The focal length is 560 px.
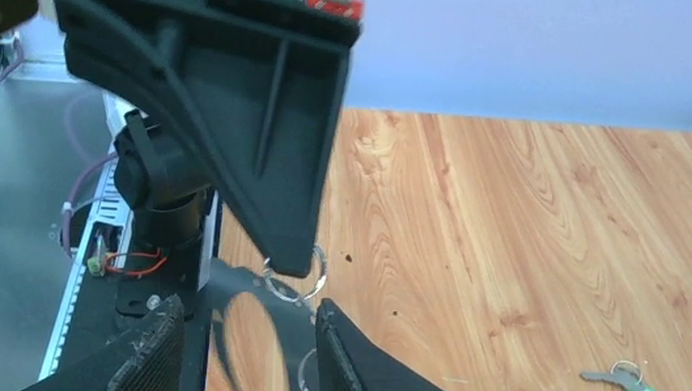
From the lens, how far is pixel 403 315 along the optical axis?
52.8 cm

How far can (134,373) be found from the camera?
8.7 cm

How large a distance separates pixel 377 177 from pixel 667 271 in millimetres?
317

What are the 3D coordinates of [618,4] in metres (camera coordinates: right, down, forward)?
(0.332, -0.234, 0.763)

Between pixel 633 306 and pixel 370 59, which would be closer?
pixel 633 306

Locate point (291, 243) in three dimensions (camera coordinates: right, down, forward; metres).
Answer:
(-0.019, 0.017, 0.190)

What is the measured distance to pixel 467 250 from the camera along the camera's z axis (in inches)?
23.71

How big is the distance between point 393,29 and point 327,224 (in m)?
0.302

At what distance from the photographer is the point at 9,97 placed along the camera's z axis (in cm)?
65.4

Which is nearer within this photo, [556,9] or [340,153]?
[340,153]

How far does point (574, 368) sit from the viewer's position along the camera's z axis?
0.519 meters

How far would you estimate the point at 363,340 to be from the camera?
0.111 metres

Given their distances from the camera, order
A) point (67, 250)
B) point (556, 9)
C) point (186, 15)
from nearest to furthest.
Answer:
point (186, 15) → point (67, 250) → point (556, 9)

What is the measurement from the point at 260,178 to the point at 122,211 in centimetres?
41.4

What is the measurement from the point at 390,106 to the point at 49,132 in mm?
462

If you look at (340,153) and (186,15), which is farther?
(340,153)

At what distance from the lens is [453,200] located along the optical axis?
2.151 feet

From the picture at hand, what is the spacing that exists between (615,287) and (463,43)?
14.21 inches

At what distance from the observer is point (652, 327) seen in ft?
1.868

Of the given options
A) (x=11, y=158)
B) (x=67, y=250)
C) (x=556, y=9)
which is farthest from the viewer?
(x=556, y=9)

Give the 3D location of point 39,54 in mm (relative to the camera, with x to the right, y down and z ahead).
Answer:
(-407, -189, 714)

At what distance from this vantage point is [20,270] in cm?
48.1

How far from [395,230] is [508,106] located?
34.3 centimetres
